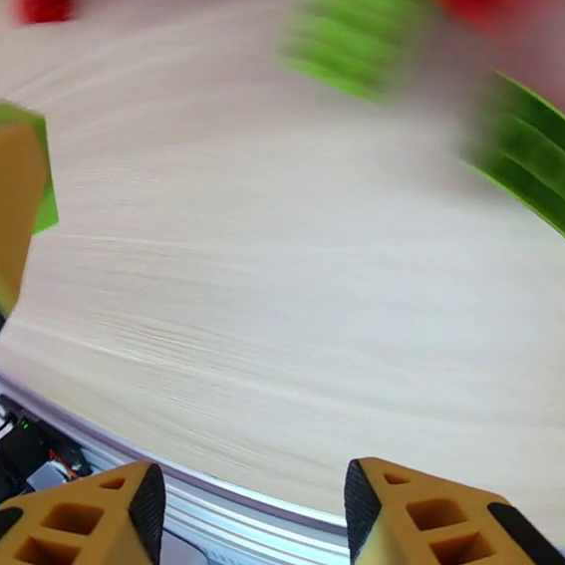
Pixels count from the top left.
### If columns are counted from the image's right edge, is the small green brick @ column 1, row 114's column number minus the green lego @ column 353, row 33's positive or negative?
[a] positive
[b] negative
a

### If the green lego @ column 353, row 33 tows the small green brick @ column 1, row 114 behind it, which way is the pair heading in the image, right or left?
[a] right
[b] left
a

